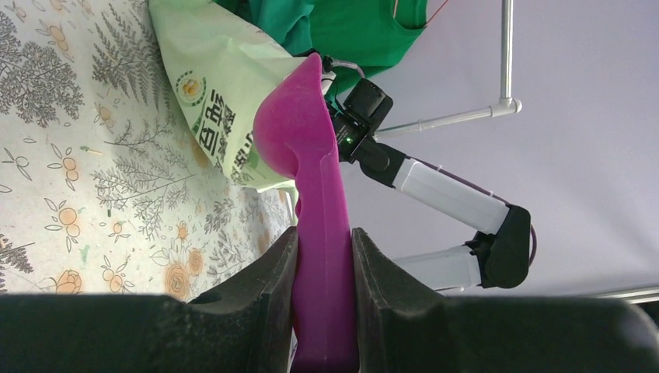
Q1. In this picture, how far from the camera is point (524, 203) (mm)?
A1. 833 mm

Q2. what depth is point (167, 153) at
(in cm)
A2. 34.6 cm

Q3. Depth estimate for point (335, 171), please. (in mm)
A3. 161 mm

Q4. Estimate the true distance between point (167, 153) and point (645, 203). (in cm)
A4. 105.2 cm

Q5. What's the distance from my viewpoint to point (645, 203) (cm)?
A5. 81.0 cm

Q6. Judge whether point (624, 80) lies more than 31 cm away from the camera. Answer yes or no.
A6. yes

